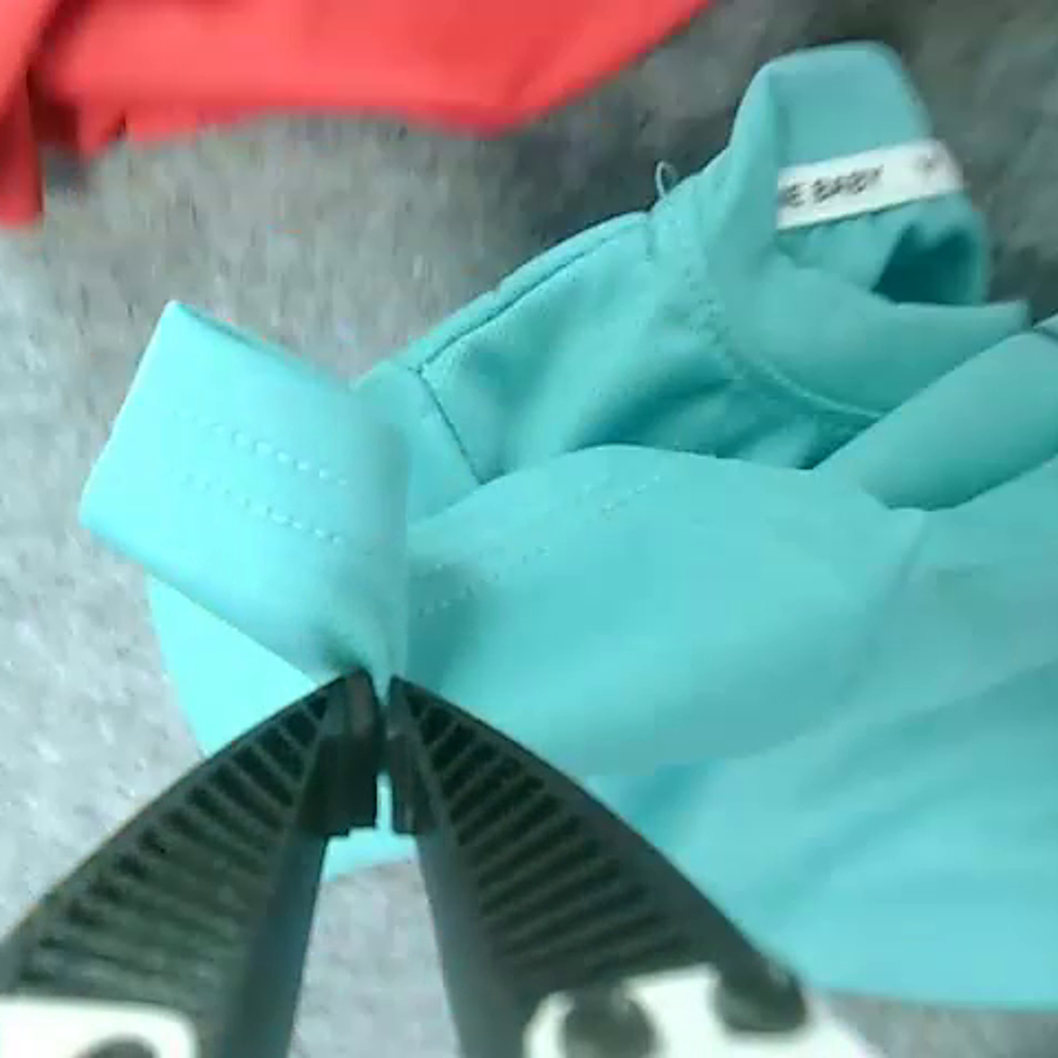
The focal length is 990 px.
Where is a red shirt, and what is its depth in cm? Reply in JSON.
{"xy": [287, 58], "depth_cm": 19.0}
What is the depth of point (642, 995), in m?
0.076
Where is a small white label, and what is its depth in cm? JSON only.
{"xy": [865, 186], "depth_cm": 18.1}
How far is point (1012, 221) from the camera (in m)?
0.208
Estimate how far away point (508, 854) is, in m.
0.097
